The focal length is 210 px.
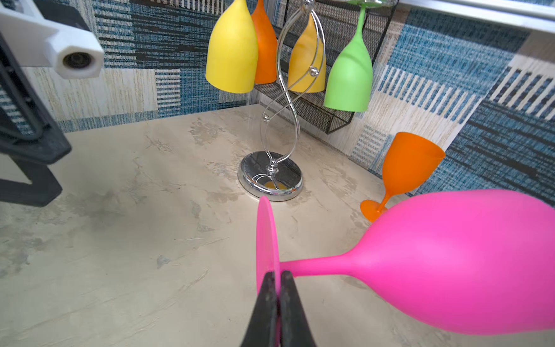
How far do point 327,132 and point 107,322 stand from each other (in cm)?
50.7

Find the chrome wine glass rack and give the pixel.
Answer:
(272, 178)

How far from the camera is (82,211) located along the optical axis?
321mm

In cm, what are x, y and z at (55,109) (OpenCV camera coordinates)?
(-50.0, -13.4, 47.1)

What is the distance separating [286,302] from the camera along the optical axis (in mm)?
77

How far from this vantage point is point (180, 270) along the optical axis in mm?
291

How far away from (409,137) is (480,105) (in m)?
0.20

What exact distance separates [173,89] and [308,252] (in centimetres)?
57.9

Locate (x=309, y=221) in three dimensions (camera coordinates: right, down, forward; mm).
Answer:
(61, 85, 412)

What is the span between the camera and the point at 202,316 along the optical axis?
0.26 meters

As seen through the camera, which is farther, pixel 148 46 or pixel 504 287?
pixel 148 46

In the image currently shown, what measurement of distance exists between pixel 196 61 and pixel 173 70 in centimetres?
7.5

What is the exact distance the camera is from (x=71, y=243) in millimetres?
284

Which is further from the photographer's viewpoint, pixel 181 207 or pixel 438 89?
pixel 438 89

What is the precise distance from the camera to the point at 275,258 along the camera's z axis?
9.5cm

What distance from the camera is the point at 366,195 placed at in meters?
0.52

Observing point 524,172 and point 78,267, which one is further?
point 524,172

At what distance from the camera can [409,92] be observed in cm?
52.8
